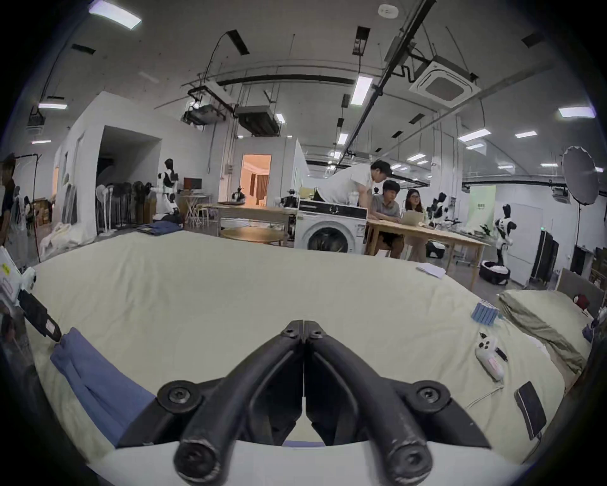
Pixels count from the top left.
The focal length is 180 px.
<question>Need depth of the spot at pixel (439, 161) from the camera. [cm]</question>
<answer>around 485 cm</answer>
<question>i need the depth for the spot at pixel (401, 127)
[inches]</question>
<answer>around 261 in</answer>
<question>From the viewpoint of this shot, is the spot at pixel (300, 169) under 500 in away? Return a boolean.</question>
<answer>true</answer>
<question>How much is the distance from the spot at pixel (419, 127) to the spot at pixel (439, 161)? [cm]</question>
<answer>around 244 cm</answer>
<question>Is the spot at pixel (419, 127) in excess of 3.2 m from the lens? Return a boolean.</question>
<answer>true</answer>
